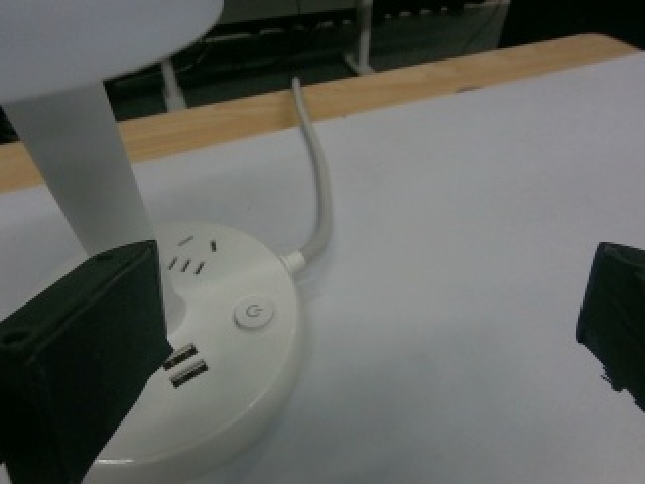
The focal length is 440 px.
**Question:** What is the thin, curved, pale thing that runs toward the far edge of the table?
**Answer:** It is a power cord.

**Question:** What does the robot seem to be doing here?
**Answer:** It seems to be reaching its open gripper toward the device on the table, perhaps to press or handle something on it.

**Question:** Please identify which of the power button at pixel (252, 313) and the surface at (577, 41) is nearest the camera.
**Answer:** The power button at pixel (252, 313).

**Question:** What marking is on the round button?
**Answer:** It has a power symbol, a broken circle with a short line.

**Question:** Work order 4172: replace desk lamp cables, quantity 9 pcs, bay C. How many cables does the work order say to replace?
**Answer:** 9 pcs

